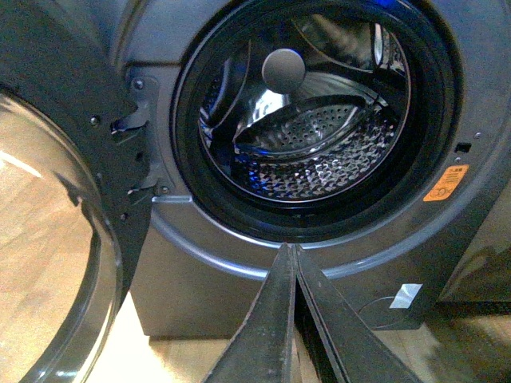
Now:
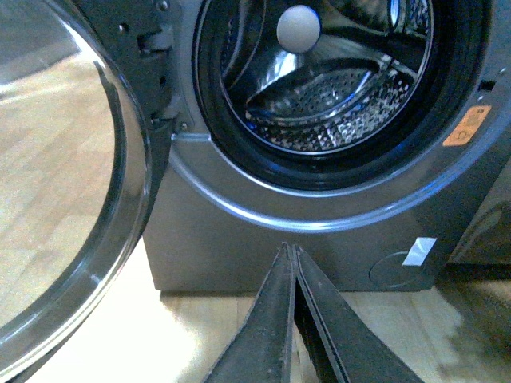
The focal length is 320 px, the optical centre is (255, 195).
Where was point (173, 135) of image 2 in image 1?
[154, 197]
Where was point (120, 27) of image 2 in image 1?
[93, 119]
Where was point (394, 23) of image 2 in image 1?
[378, 61]
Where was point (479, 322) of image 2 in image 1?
[469, 363]
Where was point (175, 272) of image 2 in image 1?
[163, 319]
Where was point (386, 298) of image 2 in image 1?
hidden
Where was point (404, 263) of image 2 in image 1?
[391, 307]
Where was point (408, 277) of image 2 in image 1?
[396, 319]
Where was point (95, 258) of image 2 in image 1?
[72, 343]
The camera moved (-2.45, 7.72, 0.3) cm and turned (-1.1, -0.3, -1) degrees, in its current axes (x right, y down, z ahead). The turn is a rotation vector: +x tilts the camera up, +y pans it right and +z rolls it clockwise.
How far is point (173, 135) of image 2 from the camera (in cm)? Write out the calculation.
Match in image 1: (154, 197)
Lens distortion: small
Corrected for the turn = (154, 197) rotated by (1.1, 0.3, 1) degrees = (156, 189)
Parallax in y = 189 - 135 = 54 px
Pixels from centre = 189 - 195 = -6 px
Depth = (focal length * move down - pixels from centre * move ahead) / parallax = (320 * 7.72 - (-6) * 0.3) / 54 = (2470.4 - (-1.8)) / 54 = 2472.2 / 54 = 45.8 cm
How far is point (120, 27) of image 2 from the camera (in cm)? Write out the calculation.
Match in image 1: (93, 119)
Lens distortion: small
Corrected for the turn = (93, 119) rotated by (1.1, 0.3, 1) degrees = (96, 110)
Parallax in y = 110 - 27 = 83 px
Pixels from centre = 110 - 195 = -85 px
Depth = (focal length * move down - pixels from centre * move ahead) / parallax = (320 * 7.72 - (-85) * 0.3) / 83 = (2470.4 - (-25.5)) / 83 = 2495.9 / 83 = 30.1 cm
